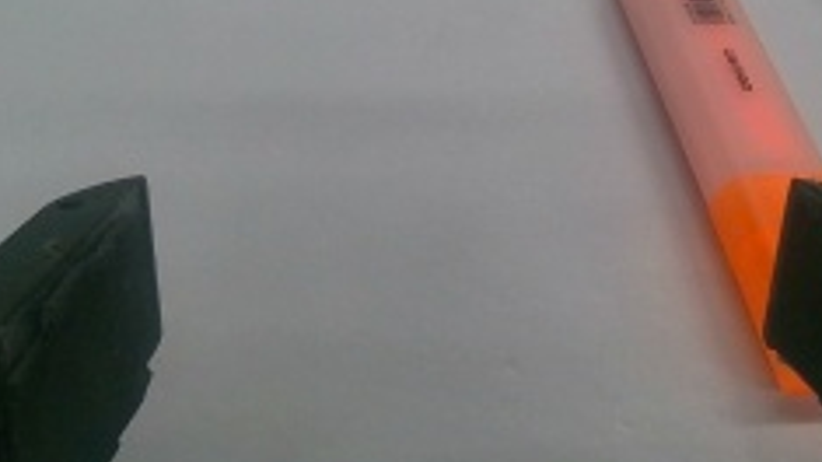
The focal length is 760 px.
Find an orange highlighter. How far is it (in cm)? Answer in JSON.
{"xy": [708, 103], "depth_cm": 15.8}
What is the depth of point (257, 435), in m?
0.127
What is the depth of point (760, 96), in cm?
15.6
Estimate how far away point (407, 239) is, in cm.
15.0
